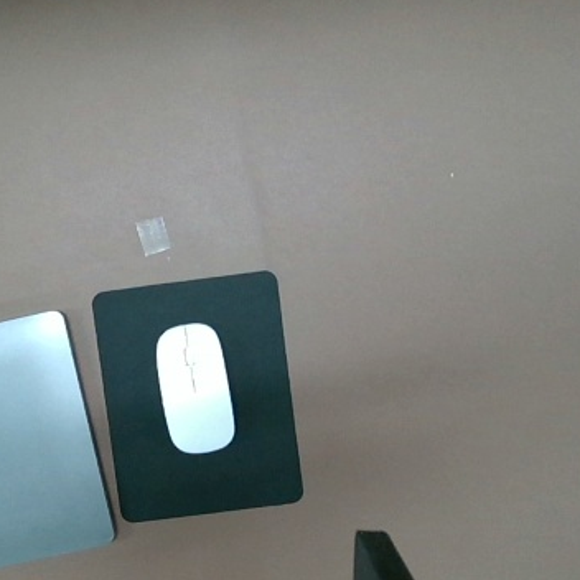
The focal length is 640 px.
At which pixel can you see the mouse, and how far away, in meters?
198,389, 0.545m
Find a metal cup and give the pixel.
Can't see any metal cup
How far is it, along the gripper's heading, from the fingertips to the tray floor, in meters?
Not visible
